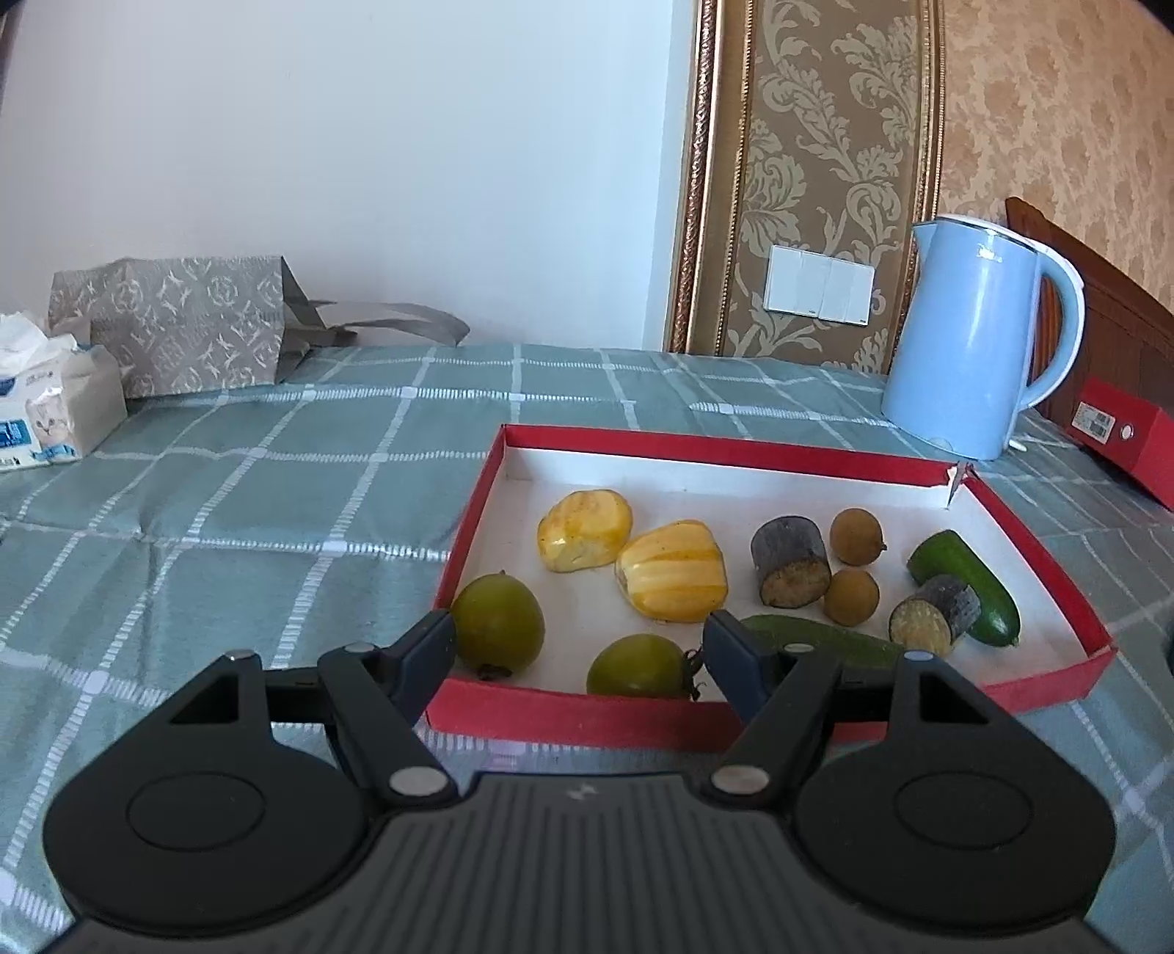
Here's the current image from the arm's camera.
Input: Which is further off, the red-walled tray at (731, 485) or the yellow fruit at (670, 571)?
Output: The red-walled tray.
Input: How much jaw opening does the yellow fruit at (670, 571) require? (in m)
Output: Best guess: 0.05 m.
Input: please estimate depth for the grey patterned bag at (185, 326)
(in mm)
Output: Its depth is about 388 mm.
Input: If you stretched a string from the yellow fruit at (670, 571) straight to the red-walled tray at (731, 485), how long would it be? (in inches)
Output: ~5 in
